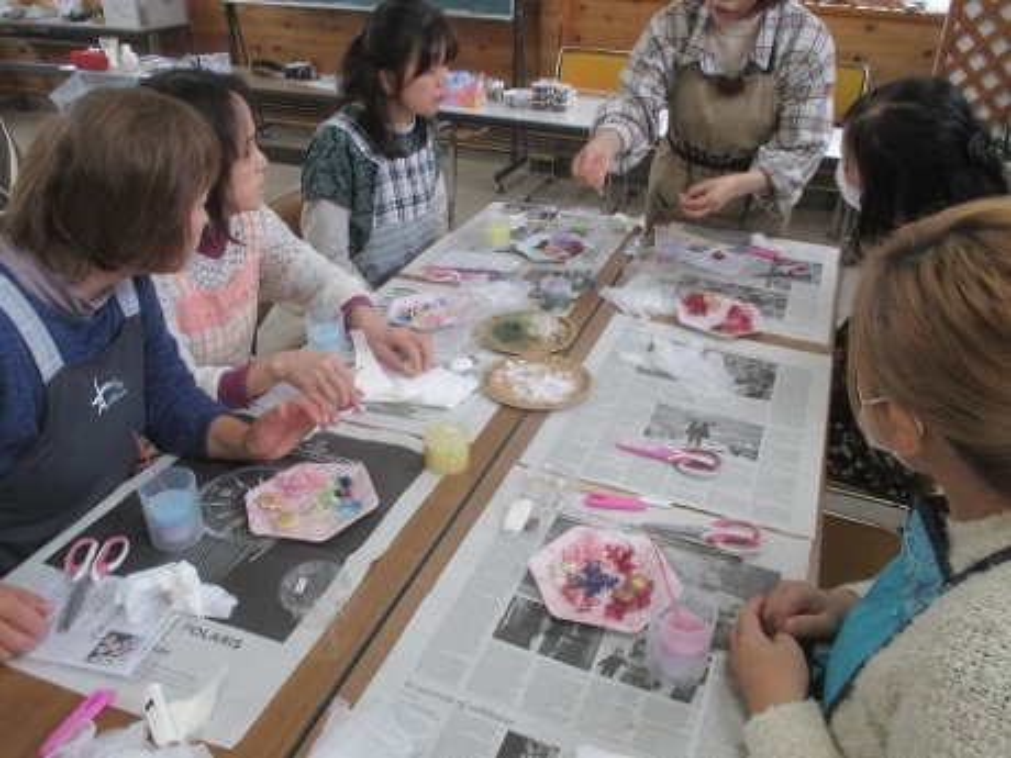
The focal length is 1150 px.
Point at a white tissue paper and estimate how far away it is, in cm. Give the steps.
Position in the image: (405, 385)
Edges: (354, 365), (469, 394)
Apparent span = sqrt((469 - 354)^2 + (394 - 365)^2) = 119 px
Actual span ≈ 16.2 cm
Depth = focal length * actual span / apparent span = 1150 * 16.2 / 119 = 156.6 cm
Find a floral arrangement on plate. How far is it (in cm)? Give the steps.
Position in the image: (603, 578)
Edges: (530, 570), (680, 585)
Apparent span = sqrt((680 - 530)^2 + (585 - 570)^2) = 151 px
Actual span ≈ 16.2 cm
Depth = focal length * actual span / apparent span = 1150 * 16.2 / 151 = 123.4 cm
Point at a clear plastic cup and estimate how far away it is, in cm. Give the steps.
Position in the image: (680, 638)
Edges: (669, 684), (693, 587)
Apparent span = sqrt((693 - 669)^2 + (684 - 587)^2) = 100 px
Actual span ≈ 9.8 cm
Depth = focal length * actual span / apparent span = 1150 * 9.8 / 100 = 112.7 cm
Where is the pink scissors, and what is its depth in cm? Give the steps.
Position in the image: (715, 534)
Edges: (642, 526), (761, 539)
Apparent span = sqrt((761 - 642)^2 + (539 - 526)^2) = 120 px
Actual span ≈ 13.5 cm
Depth = focal length * actual span / apparent span = 1150 * 13.5 / 120 = 129.4 cm
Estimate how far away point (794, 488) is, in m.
1.396
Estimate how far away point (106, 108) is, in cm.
125.8
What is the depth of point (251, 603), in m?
1.194
